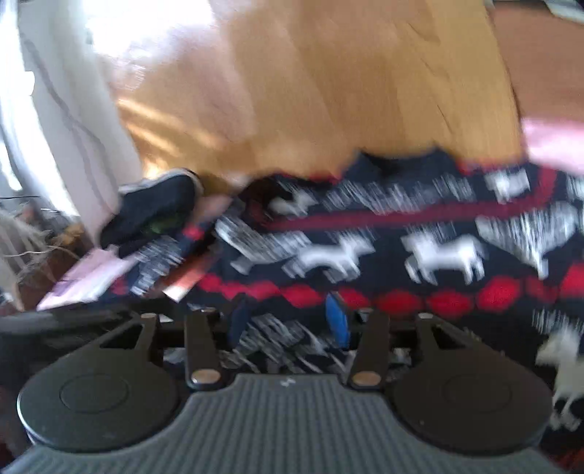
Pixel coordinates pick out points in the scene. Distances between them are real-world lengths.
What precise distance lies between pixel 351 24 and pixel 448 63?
4.46 inches

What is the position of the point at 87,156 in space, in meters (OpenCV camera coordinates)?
(-0.560, -0.247, 0.543)

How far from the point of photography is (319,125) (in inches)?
11.84

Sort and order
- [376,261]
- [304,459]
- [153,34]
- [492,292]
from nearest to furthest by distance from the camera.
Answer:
[304,459]
[492,292]
[376,261]
[153,34]

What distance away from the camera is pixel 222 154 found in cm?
37.1

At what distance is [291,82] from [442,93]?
0.174 m

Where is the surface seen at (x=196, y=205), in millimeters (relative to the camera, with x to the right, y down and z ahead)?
(-164, -71, 430)

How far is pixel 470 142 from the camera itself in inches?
9.26

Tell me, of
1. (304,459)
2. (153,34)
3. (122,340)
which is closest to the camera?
(304,459)

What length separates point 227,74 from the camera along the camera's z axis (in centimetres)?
29.7

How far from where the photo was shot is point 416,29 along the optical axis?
0.638ft

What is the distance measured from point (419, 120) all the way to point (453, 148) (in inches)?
1.94

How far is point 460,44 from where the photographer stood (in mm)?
182

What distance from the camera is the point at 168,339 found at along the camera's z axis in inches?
3.06

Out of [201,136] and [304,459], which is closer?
[304,459]

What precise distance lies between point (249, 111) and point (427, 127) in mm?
221

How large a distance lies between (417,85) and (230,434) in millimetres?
319

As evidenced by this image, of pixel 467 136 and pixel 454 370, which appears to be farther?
pixel 467 136

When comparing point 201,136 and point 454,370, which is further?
point 201,136

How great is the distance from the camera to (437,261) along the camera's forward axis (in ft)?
0.479

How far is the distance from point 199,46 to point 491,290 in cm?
42.2

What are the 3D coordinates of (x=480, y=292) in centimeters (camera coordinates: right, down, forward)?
(9.6, 2.3, 11.4)

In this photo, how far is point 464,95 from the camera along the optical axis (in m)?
0.212
